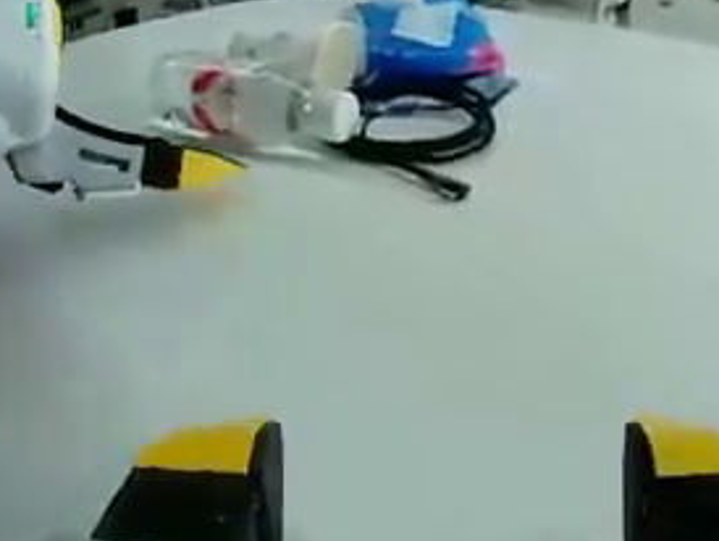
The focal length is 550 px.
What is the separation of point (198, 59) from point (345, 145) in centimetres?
15.0

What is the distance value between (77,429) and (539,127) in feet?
1.259

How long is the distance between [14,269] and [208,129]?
0.187 metres

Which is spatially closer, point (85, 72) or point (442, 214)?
point (442, 214)

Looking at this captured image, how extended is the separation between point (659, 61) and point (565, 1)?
7.384 ft

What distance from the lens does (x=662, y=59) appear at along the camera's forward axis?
2.259 feet

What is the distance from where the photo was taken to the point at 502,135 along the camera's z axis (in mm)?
397

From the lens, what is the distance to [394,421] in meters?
0.179

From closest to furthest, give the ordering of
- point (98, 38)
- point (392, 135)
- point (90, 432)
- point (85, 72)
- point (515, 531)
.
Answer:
point (515, 531)
point (90, 432)
point (392, 135)
point (85, 72)
point (98, 38)

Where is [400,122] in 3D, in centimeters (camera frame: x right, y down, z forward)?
(3.1, -11.4, 41.7)

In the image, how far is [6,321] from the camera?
0.701 feet

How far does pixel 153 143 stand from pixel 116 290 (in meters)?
0.079

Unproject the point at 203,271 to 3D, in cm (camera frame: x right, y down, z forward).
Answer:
(-7.2, 0.2, 25.1)

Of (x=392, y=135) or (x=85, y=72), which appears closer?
(x=392, y=135)

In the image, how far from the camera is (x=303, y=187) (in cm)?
32.4

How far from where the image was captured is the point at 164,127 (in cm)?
41.3

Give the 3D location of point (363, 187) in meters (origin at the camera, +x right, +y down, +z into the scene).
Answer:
(0.002, -0.048, 0.324)

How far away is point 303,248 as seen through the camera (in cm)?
26.8

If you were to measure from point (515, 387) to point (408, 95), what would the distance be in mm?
303

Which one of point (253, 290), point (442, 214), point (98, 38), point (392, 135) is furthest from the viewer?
point (98, 38)

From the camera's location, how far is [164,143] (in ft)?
0.893

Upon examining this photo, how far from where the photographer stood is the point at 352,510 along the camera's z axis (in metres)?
0.150
